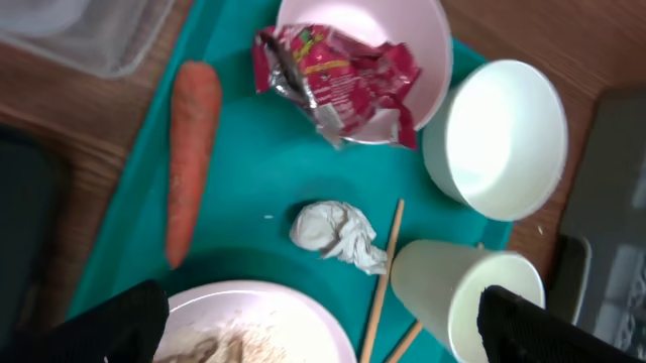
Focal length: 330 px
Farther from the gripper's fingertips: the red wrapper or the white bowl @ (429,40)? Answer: the white bowl
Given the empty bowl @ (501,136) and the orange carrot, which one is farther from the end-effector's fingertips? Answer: the empty bowl
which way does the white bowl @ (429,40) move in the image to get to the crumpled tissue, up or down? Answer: down
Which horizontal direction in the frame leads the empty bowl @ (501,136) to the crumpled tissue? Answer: left
